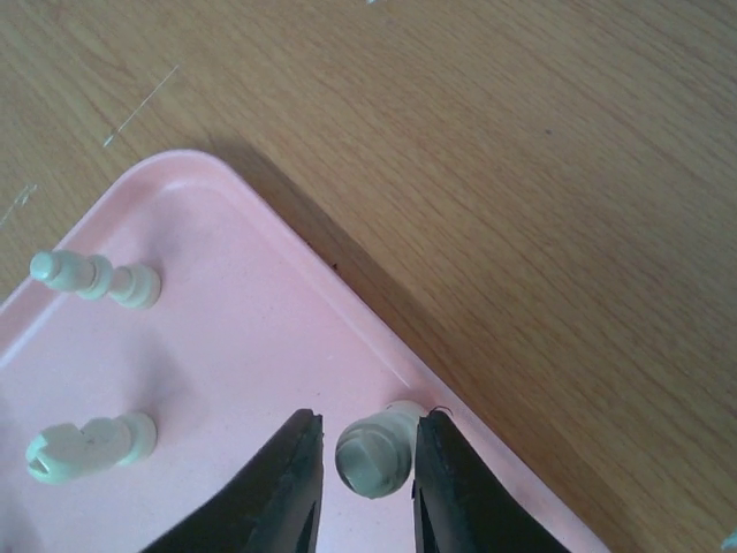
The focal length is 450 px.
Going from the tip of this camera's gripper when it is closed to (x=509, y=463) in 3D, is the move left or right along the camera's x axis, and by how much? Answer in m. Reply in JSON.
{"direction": "right", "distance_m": 0.037}

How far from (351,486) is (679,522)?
0.301 ft

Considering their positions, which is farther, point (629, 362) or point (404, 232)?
point (404, 232)

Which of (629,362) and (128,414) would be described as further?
(128,414)

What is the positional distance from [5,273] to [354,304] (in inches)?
6.29

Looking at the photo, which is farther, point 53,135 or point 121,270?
point 53,135

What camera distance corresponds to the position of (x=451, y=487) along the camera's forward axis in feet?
0.203

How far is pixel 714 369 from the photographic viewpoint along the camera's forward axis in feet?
0.401

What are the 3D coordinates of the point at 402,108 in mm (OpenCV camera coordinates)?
(12, -59, 160)

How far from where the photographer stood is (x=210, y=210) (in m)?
0.168

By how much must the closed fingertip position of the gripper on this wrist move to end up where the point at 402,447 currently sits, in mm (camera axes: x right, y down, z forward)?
(6, 3, 0)

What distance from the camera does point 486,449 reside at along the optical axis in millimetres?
127

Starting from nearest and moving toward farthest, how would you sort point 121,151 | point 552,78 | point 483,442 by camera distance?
point 483,442 < point 552,78 < point 121,151

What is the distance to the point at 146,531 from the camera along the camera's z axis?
15.2 cm

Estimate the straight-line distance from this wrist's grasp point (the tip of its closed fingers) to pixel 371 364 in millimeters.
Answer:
48

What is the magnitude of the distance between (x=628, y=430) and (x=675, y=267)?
4.8cm

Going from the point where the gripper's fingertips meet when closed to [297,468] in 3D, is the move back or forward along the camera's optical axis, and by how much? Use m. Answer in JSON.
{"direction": "back", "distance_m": 0.027}

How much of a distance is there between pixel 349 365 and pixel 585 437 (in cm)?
7.2

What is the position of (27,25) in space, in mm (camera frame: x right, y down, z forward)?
(-166, -121, 217)

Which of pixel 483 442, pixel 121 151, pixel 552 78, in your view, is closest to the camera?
pixel 483 442

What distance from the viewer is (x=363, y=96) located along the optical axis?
0.540 ft

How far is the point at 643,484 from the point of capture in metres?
0.122

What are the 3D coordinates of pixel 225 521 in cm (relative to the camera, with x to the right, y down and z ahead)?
(-1.7, 2.9, 5.3)

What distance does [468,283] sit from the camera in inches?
5.63

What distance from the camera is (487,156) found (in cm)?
14.9

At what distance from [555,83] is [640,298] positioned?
7.4 cm

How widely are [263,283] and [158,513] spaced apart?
0.281ft
